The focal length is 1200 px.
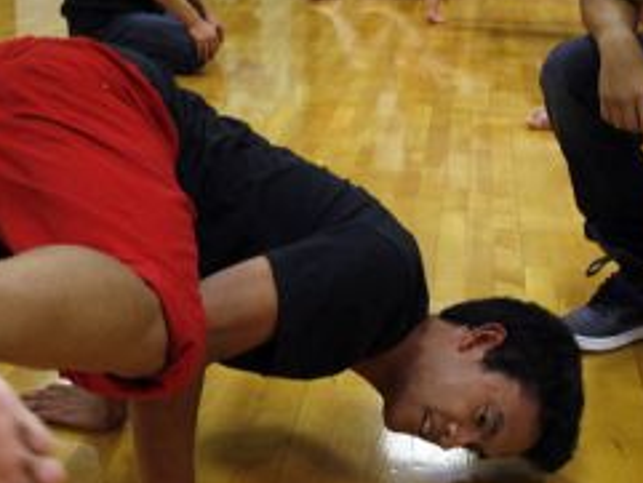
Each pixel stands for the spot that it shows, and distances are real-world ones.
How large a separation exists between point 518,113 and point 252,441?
2274mm

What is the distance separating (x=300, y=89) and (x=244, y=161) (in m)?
2.45

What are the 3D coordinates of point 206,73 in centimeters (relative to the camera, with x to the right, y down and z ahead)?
(-40, -59, 417)

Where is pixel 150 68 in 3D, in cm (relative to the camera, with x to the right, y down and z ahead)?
(-22, -22, 153)

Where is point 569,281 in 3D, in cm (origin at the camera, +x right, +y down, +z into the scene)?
(49, 8, 241)

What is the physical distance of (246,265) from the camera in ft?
4.45

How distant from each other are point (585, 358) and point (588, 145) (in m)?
0.36

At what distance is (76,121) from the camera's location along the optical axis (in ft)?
4.21

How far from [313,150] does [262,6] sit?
272cm

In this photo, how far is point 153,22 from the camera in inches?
156

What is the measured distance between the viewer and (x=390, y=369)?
152 centimetres

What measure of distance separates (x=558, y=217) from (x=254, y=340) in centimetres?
158

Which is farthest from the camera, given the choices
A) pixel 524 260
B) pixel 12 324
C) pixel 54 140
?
pixel 524 260

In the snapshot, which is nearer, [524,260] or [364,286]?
[364,286]

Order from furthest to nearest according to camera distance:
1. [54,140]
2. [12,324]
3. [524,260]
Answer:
1. [524,260]
2. [54,140]
3. [12,324]

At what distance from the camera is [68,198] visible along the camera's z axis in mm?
1165

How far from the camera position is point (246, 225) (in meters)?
1.52

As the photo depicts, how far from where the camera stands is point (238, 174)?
5.06 ft

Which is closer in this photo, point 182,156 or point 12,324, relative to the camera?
point 12,324

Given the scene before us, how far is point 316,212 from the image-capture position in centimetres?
151

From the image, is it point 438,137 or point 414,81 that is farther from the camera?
point 414,81

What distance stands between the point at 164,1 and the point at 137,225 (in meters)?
2.80

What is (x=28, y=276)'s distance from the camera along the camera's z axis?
104cm
